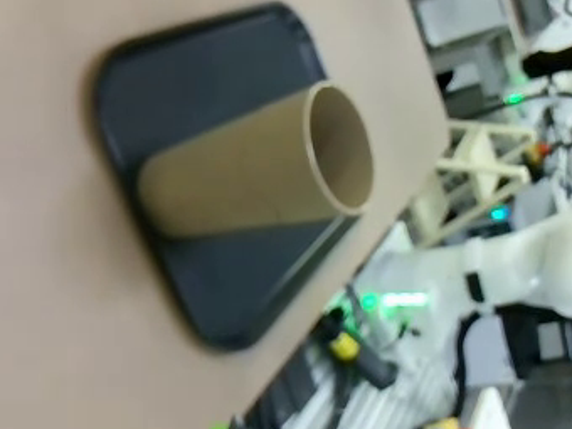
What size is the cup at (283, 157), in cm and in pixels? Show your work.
Real span ≈ 16.9 cm
Edges: (138, 182), (368, 143)
Span in pixels = √((368 − 138)² + (182 − 143)²) = 233 px
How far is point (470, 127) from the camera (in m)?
2.252
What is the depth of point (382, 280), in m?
1.027
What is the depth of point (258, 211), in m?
0.385
